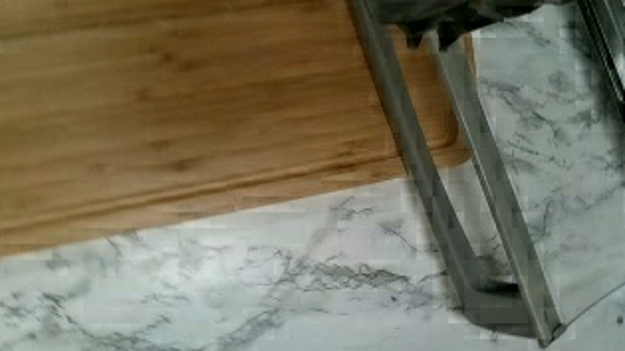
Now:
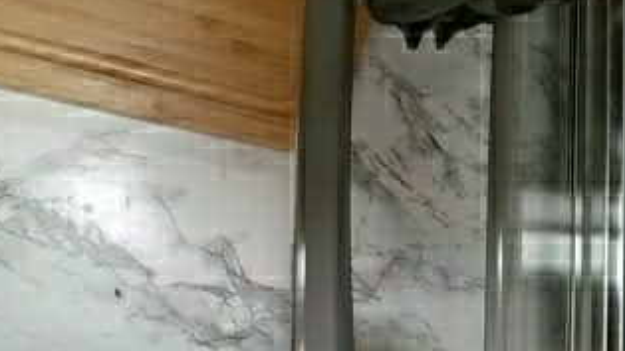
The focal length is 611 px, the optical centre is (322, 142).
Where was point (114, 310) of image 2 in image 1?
[396, 310]
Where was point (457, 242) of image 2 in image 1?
[579, 176]
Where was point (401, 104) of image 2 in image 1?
[508, 100]
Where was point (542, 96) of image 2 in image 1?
[593, 54]
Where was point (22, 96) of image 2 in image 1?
[284, 203]
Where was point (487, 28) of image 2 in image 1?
[540, 25]
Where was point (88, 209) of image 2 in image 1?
[353, 255]
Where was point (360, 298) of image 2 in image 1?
[537, 239]
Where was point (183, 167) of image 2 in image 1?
[396, 204]
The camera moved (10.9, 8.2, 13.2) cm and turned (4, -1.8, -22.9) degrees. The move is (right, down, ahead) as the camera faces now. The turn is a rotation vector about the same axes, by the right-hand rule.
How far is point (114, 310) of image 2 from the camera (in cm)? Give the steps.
Same point in image 1: (396, 310)
Lens distortion: small
Corrected for the turn = (396, 310) rotated by (-4, 1.8, 22.9) degrees = (335, 376)
Parallax in x = 335 − 114 = 221 px
Pixels from centre = 335 − 322 = 13 px
Depth = (focal length × move right − pixels from centre × move ahead) ÷ parallax = (611 × 10.9 − 13 × 13.2) ÷ 221 = (6659.9 − 171.6) ÷ 221 = 6488.3 ÷ 221 = 29.4 cm
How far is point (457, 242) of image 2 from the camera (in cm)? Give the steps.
Same point in image 1: (579, 176)
Lens distortion: small
Corrected for the turn = (579, 176) rotated by (-4, 1.8, 22.9) degrees = (562, 323)
Parallax in x = 562 − 457 = 105 px
Pixels from centre = 562 − 322 = 240 px
Depth = (focal length × move right − pixels from centre × move ahead) ÷ parallax = (611 × 10.9 − 240 × 13.2) ÷ 105 = (6659.9 − 3168) ÷ 105 = 3491.9 ÷ 105 = 33.3 cm
